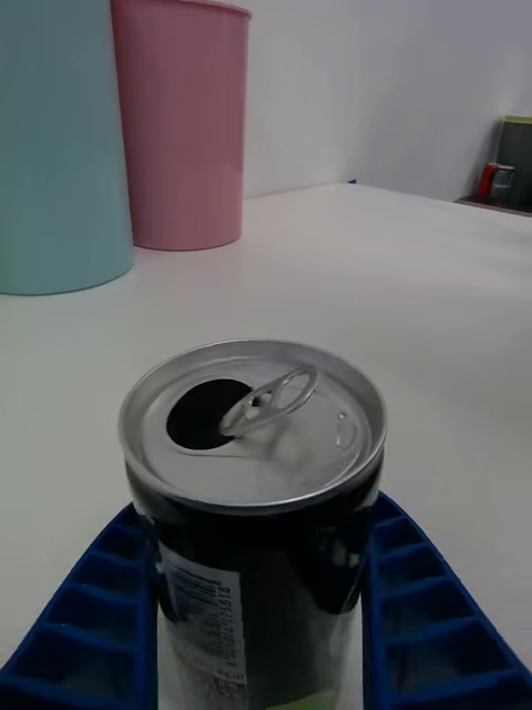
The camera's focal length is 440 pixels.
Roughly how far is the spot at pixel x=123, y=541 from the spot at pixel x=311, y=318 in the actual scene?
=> From the spot at pixel x=123, y=541 to the spot at pixel x=311, y=318 it is 0.264 metres.
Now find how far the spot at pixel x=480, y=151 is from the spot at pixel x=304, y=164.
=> Taking depth into account, the spot at pixel x=304, y=164 and the spot at pixel x=480, y=151 are 0.868 metres apart.
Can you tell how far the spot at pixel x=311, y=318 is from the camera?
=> The z-distance from the camera to the spot at pixel x=311, y=318 is 0.352 metres.
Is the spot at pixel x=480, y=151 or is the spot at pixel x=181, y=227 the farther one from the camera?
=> Checking the spot at pixel x=480, y=151 against the spot at pixel x=181, y=227, the farther from the camera turns out to be the spot at pixel x=480, y=151.
